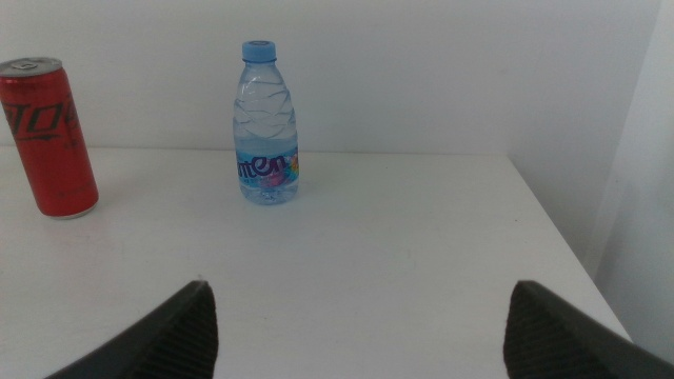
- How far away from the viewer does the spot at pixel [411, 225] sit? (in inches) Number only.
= 19.3
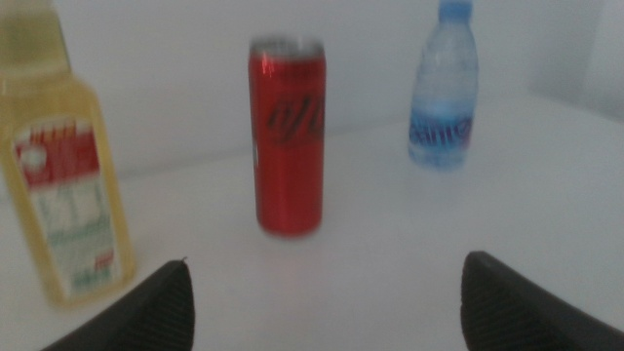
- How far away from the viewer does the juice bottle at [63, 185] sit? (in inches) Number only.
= 10.0
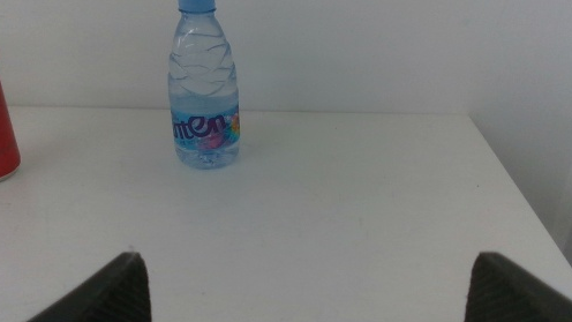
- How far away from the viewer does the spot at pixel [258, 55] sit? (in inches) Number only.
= 24.5
